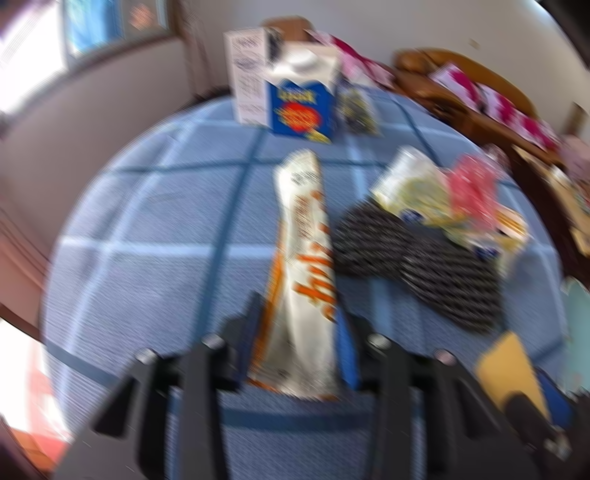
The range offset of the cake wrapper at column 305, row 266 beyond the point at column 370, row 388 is 4.8 cm.
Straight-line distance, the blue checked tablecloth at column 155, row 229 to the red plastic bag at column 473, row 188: 23.2 cm.
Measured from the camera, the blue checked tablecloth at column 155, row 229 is 16.2 cm away.
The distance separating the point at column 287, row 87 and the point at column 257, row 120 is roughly 6.8 cm.
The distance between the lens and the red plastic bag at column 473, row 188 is 10.4 cm.
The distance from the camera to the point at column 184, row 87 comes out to 161.1 cm.
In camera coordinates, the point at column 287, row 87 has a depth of 19.8 cm.
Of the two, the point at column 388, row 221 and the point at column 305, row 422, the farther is the point at column 388, row 221.
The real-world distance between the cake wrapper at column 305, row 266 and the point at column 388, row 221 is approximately 5.9 cm.
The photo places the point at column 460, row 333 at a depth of 11.0 cm.
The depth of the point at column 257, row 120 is 25.3 cm.
